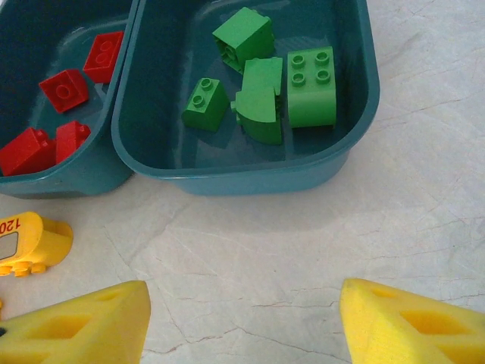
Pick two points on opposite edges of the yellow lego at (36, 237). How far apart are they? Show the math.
Physical size ~ 4.8 cm
Edge pixels: (36, 214), (36, 273)
Apparent size = 273 - 214 = 59 px
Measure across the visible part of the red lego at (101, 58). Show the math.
Physical size ~ 5.3 cm
Edge pixels: (94, 81), (110, 32)
Apparent size = sqrt((110 - 94)**2 + (81 - 32)**2) = 52 px
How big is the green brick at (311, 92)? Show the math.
Physical size ~ 5.4 cm
Edge pixels: (309, 50), (313, 126)
Apparent size = sqrt((313 - 309)**2 + (126 - 50)**2) = 76 px
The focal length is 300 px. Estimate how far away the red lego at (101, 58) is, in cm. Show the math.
Distance from the camera = focal length * physical size / apparent size = 300 * 5.3 / 52 = 30.6 cm
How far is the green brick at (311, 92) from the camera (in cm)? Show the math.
Distance from the camera = focal length * physical size / apparent size = 300 * 5.4 / 76 = 21.3 cm
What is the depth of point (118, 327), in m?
0.07
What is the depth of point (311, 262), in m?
0.19
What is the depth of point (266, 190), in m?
0.20
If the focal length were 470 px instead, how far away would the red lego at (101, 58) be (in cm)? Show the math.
Distance from the camera = focal length * physical size / apparent size = 470 * 5.3 / 52 = 47.9 cm
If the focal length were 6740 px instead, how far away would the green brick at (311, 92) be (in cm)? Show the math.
Distance from the camera = focal length * physical size / apparent size = 6740 * 5.4 / 76 = 478.9 cm
